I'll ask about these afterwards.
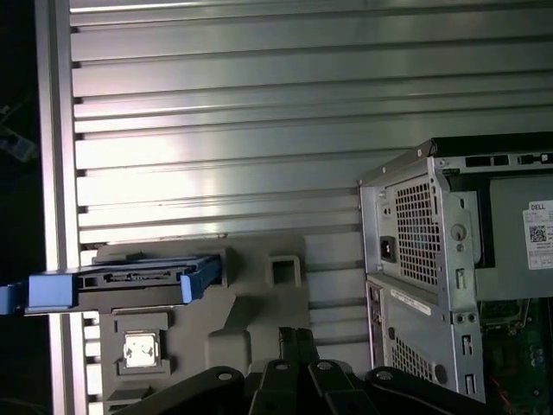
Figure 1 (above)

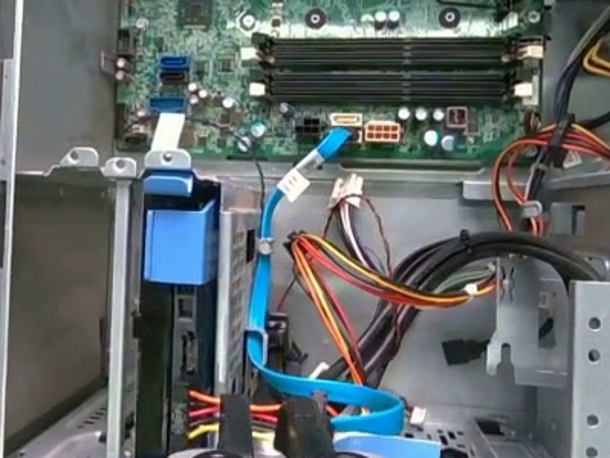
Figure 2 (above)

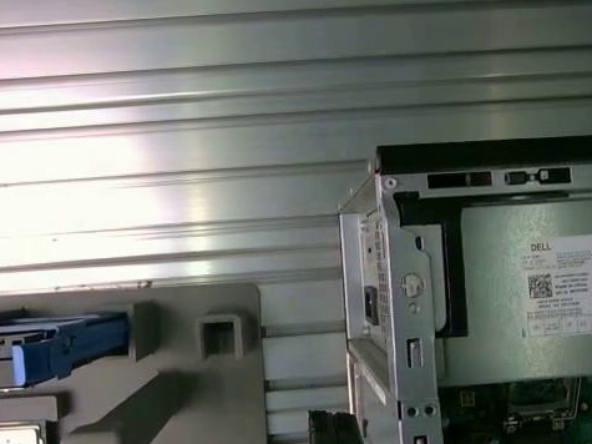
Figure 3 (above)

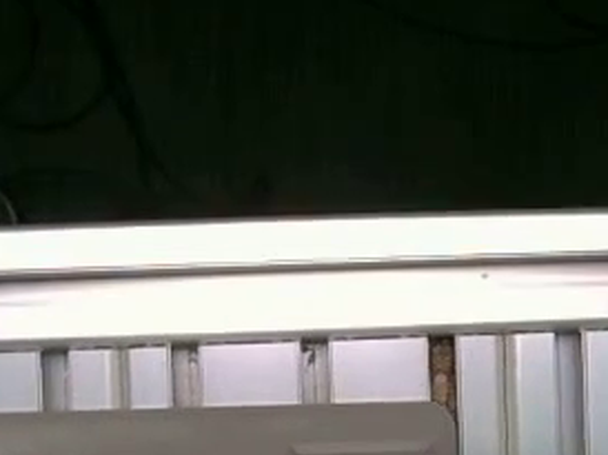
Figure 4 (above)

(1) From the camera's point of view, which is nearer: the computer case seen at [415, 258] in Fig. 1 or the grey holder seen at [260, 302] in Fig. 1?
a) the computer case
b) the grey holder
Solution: a
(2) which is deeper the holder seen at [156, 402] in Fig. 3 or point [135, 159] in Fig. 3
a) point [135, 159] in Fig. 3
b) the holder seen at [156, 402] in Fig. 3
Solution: a
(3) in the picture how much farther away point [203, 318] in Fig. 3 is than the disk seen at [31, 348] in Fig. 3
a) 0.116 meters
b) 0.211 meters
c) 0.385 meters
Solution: a
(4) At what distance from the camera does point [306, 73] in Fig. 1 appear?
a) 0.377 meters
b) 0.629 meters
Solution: a
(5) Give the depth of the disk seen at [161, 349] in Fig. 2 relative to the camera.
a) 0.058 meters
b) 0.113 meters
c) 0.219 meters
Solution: c
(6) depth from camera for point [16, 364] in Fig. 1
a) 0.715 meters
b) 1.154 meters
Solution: b
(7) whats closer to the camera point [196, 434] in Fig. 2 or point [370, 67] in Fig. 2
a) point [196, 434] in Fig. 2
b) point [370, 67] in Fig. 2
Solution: a
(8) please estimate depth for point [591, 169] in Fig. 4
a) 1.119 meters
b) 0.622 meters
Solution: a
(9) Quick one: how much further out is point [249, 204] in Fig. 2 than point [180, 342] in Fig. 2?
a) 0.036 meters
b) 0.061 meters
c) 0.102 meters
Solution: b
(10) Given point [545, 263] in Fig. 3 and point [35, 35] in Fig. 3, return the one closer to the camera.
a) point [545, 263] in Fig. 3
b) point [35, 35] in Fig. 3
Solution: a
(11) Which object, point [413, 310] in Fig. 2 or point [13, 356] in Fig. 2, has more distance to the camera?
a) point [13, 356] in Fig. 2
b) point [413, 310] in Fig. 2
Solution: b
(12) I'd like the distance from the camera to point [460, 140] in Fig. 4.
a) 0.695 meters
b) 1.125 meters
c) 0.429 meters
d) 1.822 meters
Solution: b
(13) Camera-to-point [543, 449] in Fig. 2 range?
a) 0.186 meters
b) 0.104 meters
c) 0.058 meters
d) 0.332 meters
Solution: d
